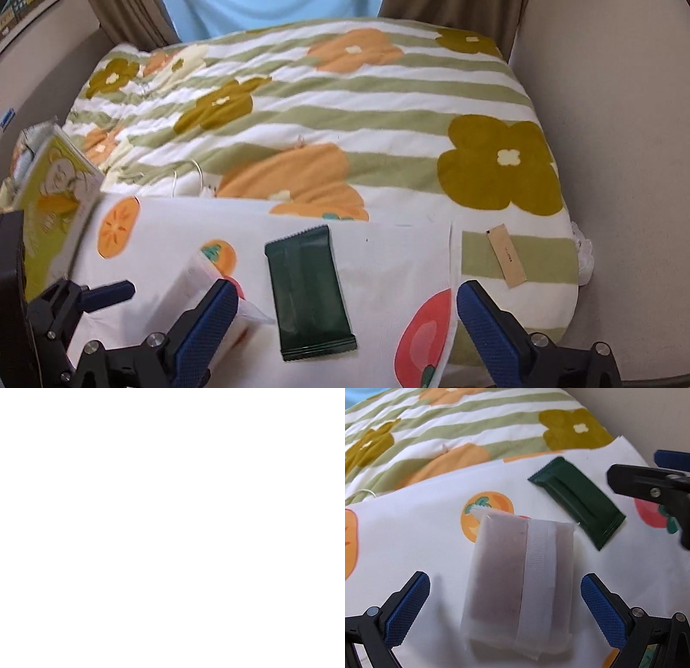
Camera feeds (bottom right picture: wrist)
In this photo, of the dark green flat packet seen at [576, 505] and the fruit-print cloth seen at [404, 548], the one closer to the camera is the fruit-print cloth.
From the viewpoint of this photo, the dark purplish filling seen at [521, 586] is 95 mm away.
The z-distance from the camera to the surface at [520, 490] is 156 mm.
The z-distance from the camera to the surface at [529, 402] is 532 mm.
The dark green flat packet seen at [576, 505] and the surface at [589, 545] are 35 mm apart.
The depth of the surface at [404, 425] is 439 mm.
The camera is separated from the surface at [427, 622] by 101 mm.
